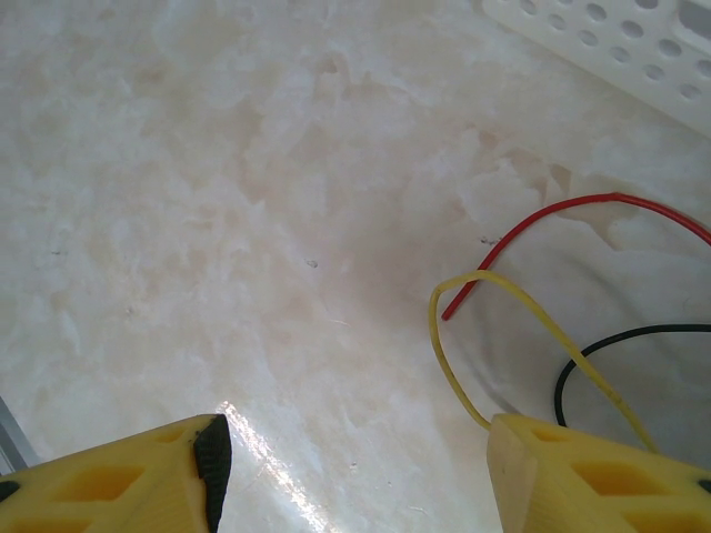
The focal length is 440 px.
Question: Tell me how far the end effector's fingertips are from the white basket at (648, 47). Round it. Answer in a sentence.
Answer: The Euclidean distance from the gripper fingertips to the white basket is 17 cm.

